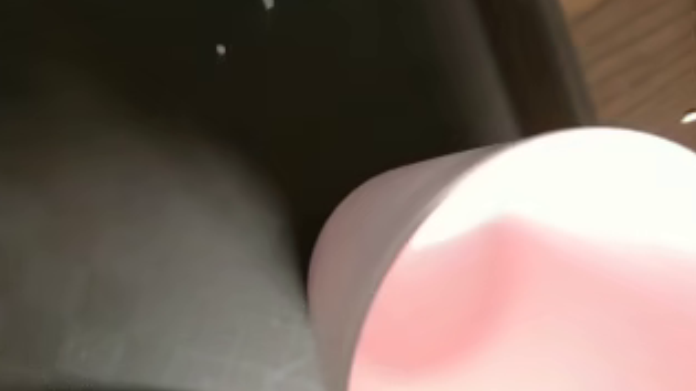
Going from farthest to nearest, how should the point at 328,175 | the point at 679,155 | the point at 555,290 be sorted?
the point at 328,175
the point at 555,290
the point at 679,155

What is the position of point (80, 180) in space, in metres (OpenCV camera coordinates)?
(-0.059, -0.003, 0.165)

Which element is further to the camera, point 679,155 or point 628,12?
point 628,12

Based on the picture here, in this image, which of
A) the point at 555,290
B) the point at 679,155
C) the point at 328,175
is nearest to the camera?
the point at 679,155

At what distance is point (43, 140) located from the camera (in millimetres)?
163

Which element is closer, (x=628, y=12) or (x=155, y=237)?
(x=155, y=237)

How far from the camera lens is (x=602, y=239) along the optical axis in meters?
0.138

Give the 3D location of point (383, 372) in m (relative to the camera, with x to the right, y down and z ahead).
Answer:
(0.008, 0.041, 0.163)

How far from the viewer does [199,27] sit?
16.7cm

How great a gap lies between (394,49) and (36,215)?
90 mm

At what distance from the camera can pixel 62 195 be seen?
0.539 feet

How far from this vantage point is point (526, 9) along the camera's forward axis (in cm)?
18.3

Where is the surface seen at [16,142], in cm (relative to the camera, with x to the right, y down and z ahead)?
(-7.1, -1.1, 16.1)

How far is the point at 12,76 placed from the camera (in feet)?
0.525

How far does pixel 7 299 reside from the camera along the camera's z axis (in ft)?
0.537

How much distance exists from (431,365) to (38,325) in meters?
0.089

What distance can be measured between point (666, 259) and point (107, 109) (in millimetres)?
121

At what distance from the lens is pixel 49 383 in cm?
16.7

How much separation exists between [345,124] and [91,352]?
7.9 centimetres

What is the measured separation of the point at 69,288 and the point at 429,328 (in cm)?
8.2

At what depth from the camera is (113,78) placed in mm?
164

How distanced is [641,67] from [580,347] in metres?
0.090
